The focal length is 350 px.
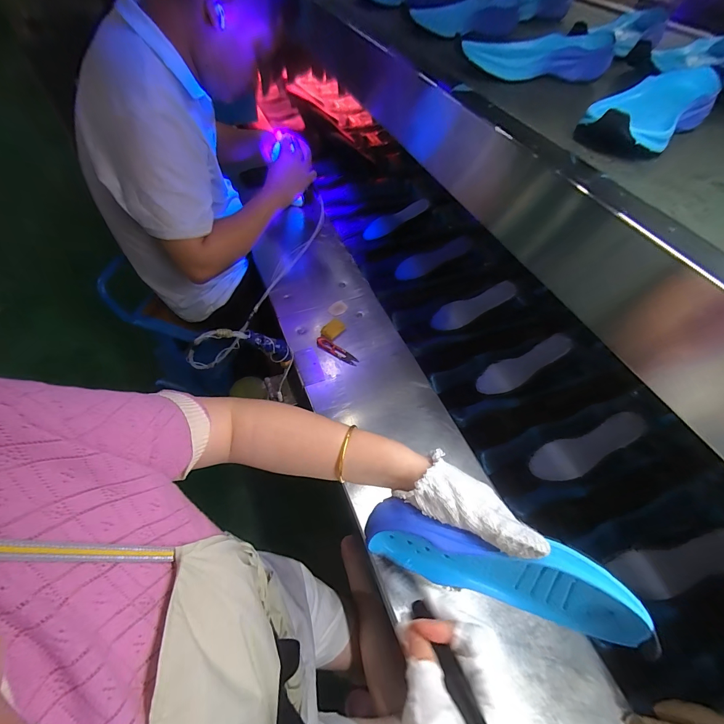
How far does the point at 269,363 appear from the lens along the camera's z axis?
1.162 meters

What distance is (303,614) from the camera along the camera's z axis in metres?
0.493

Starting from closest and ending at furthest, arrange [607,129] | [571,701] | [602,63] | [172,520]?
[172,520], [607,129], [571,701], [602,63]

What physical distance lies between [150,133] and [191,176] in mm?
84

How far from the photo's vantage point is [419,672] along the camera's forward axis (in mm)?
226

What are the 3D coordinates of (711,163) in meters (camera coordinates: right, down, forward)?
(0.382, -0.216, 0.409)

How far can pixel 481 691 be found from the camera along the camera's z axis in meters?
0.222

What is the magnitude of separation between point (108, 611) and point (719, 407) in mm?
597

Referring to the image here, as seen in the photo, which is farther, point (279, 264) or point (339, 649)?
point (279, 264)

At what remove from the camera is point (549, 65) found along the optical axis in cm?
51.6

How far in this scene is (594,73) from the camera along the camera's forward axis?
21.16 inches

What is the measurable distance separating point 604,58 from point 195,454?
0.751 m

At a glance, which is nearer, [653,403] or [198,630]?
[198,630]

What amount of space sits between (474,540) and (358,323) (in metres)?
0.561

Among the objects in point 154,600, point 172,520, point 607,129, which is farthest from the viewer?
point 607,129

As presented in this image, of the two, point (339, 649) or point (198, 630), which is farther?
point (339, 649)

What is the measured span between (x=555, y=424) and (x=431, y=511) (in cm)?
51.5

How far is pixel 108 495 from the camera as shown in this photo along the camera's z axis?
20.6 cm

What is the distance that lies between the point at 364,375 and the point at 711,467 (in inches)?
27.83

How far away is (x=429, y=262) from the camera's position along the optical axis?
3.176 ft

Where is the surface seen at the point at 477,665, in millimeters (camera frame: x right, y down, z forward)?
(78, 208, 230)

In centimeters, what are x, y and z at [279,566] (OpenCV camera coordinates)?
(-13.9, 34.2, 55.3)

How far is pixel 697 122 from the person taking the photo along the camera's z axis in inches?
17.93
